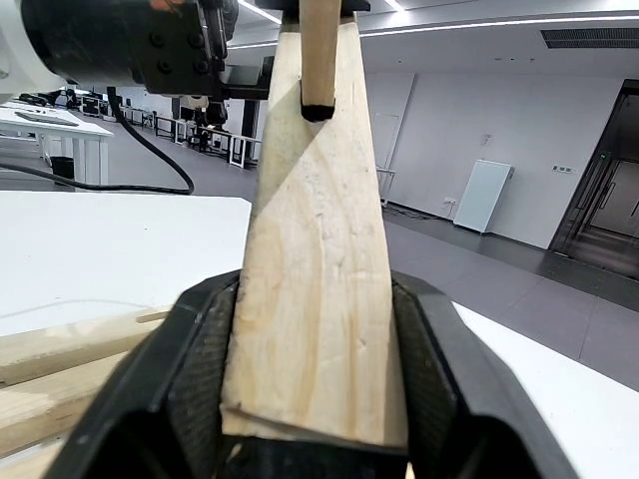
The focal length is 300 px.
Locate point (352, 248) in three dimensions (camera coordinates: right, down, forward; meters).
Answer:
(0.010, -0.002, 0.084)

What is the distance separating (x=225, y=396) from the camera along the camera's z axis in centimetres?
6.7

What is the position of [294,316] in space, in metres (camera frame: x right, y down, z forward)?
(-0.006, 0.015, 0.076)

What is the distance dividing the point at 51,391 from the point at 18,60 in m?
0.18

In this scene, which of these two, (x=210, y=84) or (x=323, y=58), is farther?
(x=210, y=84)

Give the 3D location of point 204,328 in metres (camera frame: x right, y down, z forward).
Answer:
(-0.023, 0.015, 0.062)

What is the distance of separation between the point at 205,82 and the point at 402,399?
17.7 centimetres

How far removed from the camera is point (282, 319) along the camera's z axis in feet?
0.25

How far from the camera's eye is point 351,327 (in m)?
0.07

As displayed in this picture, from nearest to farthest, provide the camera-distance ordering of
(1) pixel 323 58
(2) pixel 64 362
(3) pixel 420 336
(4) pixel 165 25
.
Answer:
(3) pixel 420 336
(1) pixel 323 58
(4) pixel 165 25
(2) pixel 64 362

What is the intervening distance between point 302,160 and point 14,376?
0.21 metres

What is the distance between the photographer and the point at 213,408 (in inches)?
2.50

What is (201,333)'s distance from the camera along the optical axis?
60mm

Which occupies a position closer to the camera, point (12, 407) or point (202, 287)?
point (202, 287)

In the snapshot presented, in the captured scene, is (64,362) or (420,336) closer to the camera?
(420,336)

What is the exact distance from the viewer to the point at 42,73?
0.16 metres

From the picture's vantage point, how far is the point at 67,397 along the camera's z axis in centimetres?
16.6

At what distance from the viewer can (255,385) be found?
0.07 metres

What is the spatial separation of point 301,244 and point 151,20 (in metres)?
0.15

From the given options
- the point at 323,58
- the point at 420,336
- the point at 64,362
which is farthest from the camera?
the point at 64,362

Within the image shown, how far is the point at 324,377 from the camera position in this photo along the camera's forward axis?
0.229ft

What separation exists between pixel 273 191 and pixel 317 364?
0.05 m
